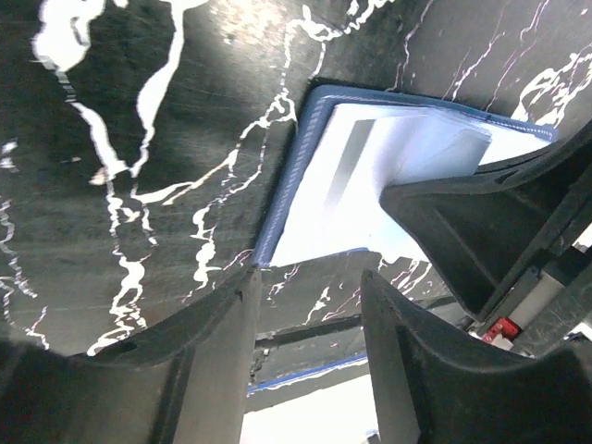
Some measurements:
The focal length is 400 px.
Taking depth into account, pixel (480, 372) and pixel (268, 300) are 216 mm apart.
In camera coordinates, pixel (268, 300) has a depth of 255 mm.
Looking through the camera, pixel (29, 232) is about 149 mm away.
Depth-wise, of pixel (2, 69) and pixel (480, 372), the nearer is pixel (480, 372).
